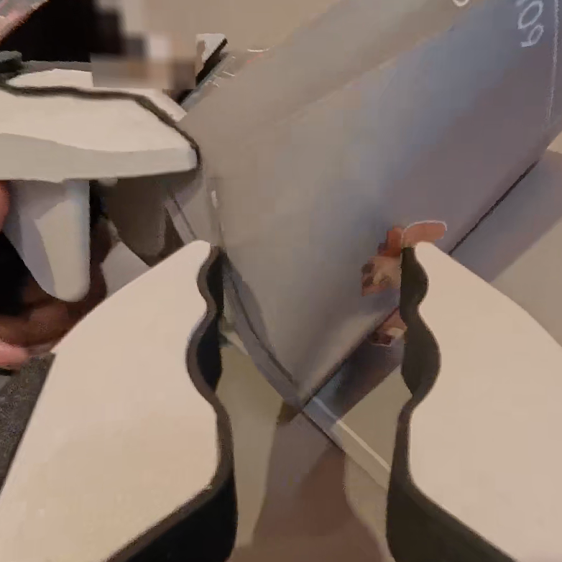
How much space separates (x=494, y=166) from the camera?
15.4 cm

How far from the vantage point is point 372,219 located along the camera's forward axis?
0.14 m

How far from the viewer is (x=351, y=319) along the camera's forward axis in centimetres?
15.6

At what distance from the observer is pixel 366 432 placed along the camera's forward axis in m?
0.18

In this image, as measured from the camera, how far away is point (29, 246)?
0.18 metres

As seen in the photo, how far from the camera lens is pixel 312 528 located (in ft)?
0.56

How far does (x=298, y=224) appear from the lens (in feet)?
0.44
